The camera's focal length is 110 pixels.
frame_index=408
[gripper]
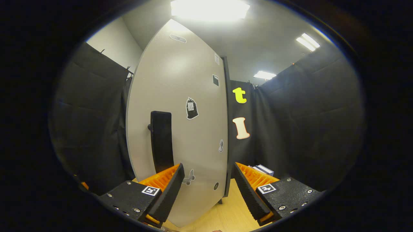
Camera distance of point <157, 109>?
15.5 cm

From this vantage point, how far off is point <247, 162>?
102.8 cm

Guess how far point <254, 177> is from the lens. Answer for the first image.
9.3 cm

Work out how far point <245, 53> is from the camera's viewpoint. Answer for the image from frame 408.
191.3 cm

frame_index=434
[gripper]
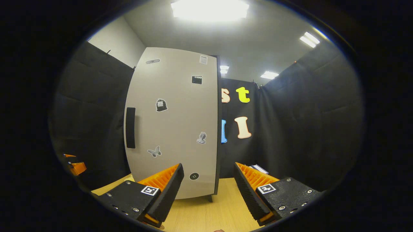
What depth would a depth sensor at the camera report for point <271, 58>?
178.3 cm

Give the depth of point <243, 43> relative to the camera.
159.5 cm

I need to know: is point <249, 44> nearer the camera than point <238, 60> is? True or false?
true

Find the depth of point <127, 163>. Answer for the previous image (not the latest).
75.2 cm

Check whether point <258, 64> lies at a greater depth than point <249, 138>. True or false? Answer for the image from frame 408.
true

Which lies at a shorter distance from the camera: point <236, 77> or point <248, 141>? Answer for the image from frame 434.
point <248, 141>

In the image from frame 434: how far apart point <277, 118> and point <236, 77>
260.9 cm

